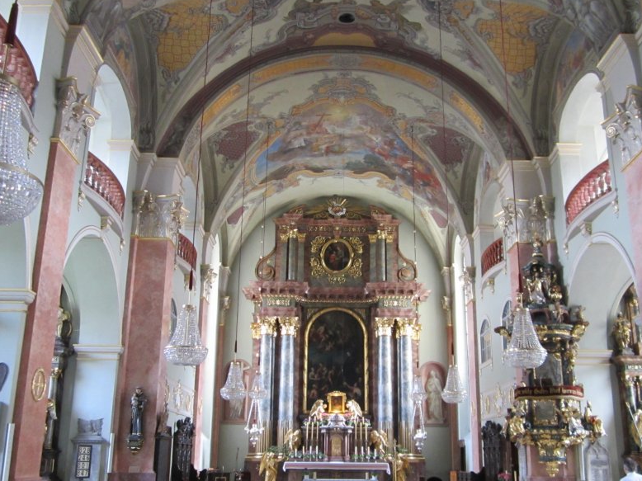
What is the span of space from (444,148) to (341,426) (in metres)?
8.19

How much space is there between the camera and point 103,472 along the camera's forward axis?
11314mm

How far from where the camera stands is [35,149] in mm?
8688

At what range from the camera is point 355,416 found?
19.9 m

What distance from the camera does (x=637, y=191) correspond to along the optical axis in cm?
914

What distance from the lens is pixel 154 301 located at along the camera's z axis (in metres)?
12.5

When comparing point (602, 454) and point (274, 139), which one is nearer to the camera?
point (602, 454)

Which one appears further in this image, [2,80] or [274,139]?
[274,139]

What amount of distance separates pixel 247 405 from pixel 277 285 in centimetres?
367

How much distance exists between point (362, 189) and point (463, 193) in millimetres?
5448

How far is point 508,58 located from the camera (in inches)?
494

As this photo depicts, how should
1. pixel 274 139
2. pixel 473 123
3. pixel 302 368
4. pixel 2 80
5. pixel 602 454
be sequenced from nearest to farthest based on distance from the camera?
1. pixel 2 80
2. pixel 602 454
3. pixel 473 123
4. pixel 274 139
5. pixel 302 368

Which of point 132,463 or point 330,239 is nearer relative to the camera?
point 132,463

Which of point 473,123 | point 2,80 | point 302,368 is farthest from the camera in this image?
point 302,368

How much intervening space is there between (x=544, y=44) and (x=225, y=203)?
8.71 meters

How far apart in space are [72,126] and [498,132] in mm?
7657

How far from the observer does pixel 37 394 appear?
27.7 ft

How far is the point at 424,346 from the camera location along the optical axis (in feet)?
71.4

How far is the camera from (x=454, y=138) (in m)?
16.5

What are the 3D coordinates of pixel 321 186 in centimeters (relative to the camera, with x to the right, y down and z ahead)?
(2, -168, 2223)

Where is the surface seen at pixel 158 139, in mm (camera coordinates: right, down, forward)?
(-3010, -1859, 13172)

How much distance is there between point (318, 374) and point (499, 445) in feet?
26.1

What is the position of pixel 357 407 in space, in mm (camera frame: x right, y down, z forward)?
(1060, 4830, 20185)
